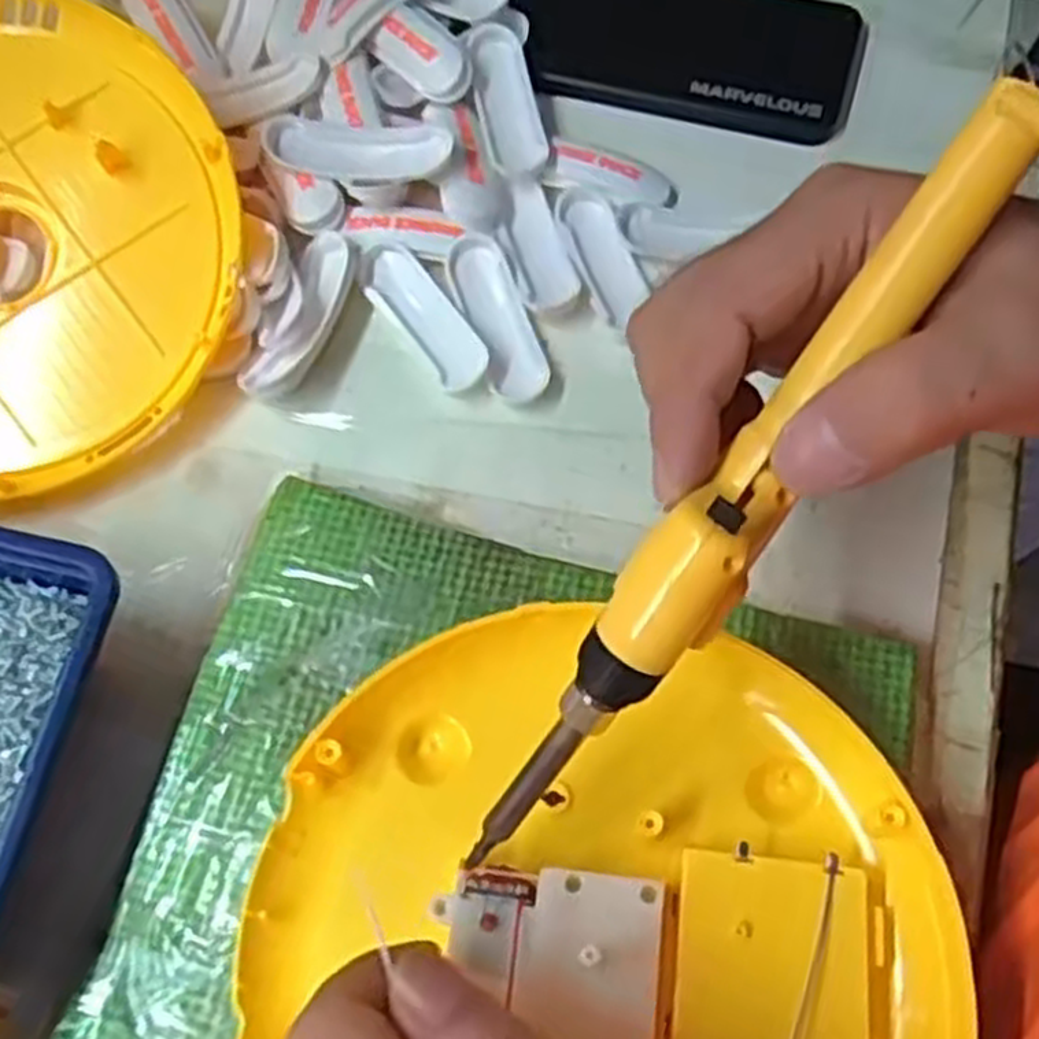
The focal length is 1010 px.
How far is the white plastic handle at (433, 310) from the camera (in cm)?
37.7
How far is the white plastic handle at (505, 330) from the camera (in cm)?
37.4
